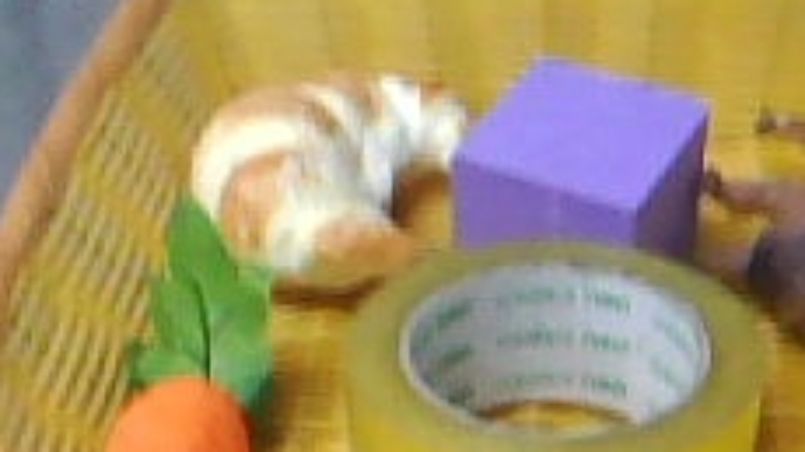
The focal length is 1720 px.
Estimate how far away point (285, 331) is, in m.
0.538
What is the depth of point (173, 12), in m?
0.586
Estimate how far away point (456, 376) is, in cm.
48.2
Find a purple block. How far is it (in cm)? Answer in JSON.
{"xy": [589, 155], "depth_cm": 50.3}
